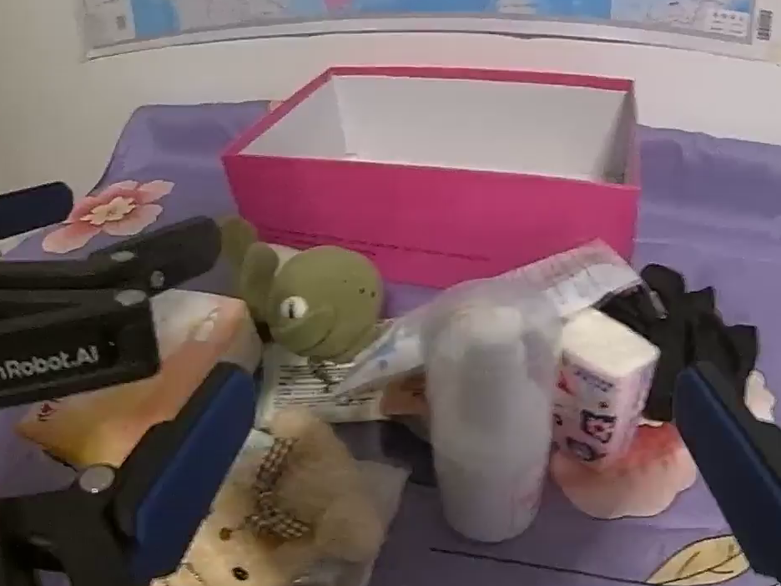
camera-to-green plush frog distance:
0.25 meters
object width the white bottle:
0.04 meters
